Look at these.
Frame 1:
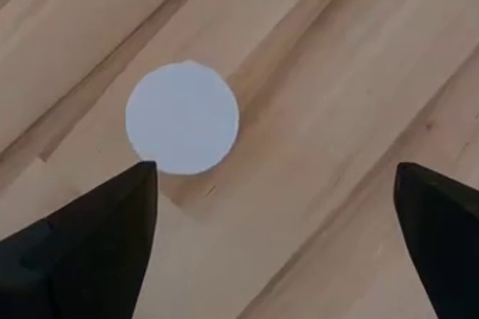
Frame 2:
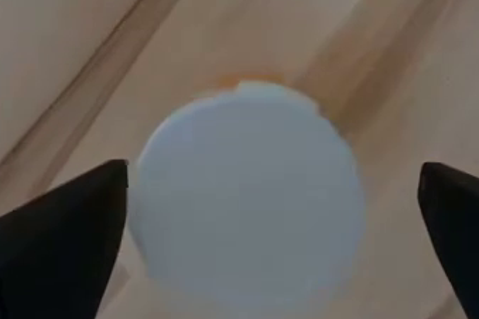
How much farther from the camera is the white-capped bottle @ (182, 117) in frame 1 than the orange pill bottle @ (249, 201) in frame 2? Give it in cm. 9.8
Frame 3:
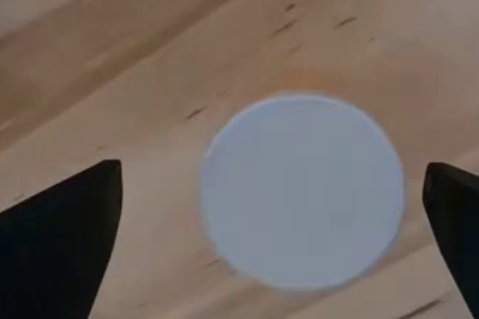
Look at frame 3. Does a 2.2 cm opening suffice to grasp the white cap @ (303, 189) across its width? no
